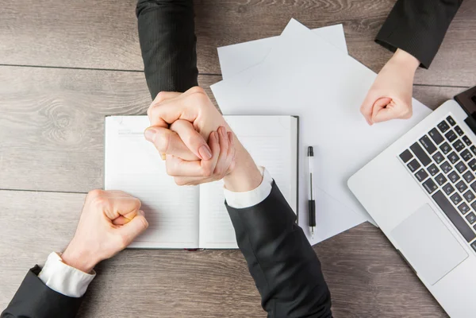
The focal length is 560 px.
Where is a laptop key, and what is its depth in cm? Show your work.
Location: (454, 216)
Edges: (435, 192), (473, 239)
Apparent size = √((473 − 435)² + (239 − 192)²) = 60 px
Real size ≈ 9.1 cm
Distance from the camera = focal length × real size ÷ apparent size = 560 × 9.1 ÷ 60 = 84.9 cm
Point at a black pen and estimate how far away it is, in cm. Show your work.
Location: (311, 192)
Edges: (310, 146), (312, 237)
Apparent size = √((312 − 310)² + (237 − 146)²) = 91 px
Real size ≈ 14.2 cm
Distance from the camera = focal length × real size ÷ apparent size = 560 × 14.2 ÷ 91 = 87.4 cm
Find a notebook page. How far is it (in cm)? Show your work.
Location: (149, 184)
Edges: (109, 118), (186, 246)
Apparent size = √((186 − 109)² + (246 − 118)²) = 149 px
Real size ≈ 23.5 cm
Distance from the camera = focal length × real size ÷ apparent size = 560 × 23.5 ÷ 149 = 88.3 cm
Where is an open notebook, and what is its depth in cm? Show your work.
Location: (201, 200)
Edges: (106, 189), (297, 162)
Apparent size = √((297 − 106)² + (189 − 162)²) = 193 px
Real size ≈ 30.2 cm
Distance from the camera = focal length × real size ÷ apparent size = 560 × 30.2 ÷ 193 = 87.6 cm
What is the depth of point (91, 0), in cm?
91.5
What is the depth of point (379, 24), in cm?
91.3
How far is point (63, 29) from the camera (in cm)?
91.3
